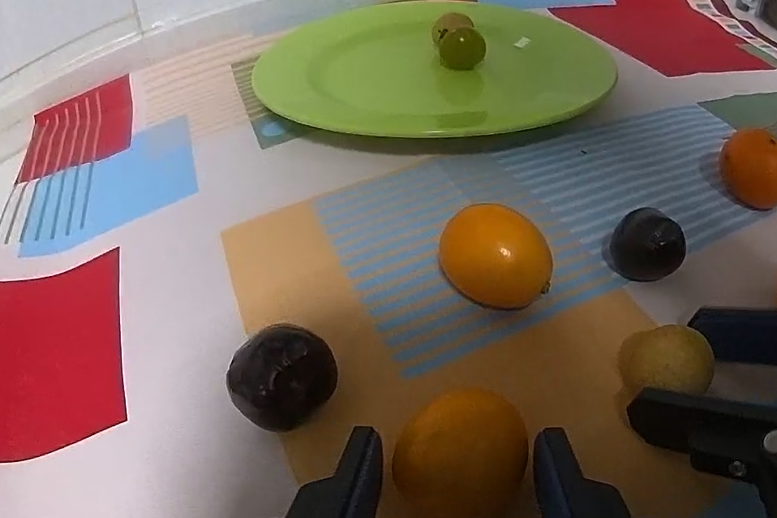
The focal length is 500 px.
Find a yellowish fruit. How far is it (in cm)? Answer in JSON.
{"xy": [461, 453], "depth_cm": 10.7}
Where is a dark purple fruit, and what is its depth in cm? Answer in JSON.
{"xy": [281, 380], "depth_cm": 12.5}
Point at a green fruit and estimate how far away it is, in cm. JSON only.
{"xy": [461, 50], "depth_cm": 27.5}
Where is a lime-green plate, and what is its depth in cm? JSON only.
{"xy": [366, 72], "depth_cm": 28.1}
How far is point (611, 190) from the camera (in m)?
0.215
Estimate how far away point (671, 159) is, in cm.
23.6
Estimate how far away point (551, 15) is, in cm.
38.7
